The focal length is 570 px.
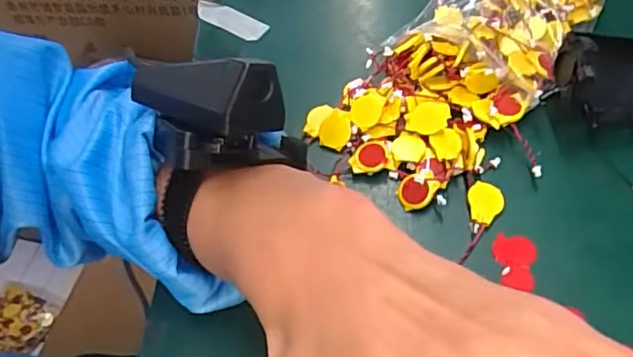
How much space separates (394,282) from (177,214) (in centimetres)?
11.0

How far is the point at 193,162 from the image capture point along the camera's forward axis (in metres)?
0.239

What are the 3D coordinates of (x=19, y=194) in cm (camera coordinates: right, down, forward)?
(-15.1, 0.8, 29.5)

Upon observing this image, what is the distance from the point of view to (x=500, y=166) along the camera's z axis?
0.328 meters

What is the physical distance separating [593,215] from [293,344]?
202mm

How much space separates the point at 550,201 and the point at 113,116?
0.236m

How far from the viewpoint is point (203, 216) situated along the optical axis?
238 millimetres

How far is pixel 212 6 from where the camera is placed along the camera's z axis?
0.422m

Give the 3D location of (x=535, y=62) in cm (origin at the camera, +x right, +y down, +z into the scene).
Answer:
(13.6, -7.2, 34.5)

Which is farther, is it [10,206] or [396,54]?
[396,54]

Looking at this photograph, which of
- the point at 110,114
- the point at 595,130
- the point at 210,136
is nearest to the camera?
the point at 210,136

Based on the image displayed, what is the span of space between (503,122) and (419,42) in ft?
0.237

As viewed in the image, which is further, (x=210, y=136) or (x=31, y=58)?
(x=31, y=58)

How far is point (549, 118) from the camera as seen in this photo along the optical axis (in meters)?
0.336

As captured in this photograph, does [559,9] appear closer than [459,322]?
No

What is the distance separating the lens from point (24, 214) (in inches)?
11.76

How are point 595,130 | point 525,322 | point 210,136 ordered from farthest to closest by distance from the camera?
point 595,130 > point 210,136 > point 525,322

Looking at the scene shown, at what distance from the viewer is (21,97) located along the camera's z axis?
0.296 meters

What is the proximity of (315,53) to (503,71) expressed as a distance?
0.420 feet

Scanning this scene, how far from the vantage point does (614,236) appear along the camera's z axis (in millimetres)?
306

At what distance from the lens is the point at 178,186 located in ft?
0.816

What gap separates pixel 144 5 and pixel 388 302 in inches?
32.83

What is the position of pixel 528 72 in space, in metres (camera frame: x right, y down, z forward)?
(0.132, -0.066, 0.347)
